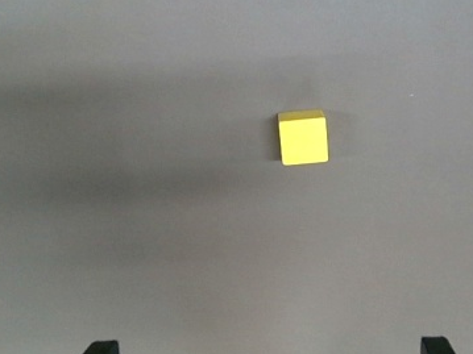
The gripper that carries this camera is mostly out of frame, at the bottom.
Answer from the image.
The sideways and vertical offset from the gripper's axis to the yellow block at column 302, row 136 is 1.2 cm right and 4.4 cm up.
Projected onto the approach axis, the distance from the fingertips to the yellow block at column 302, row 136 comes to 38.3 cm.
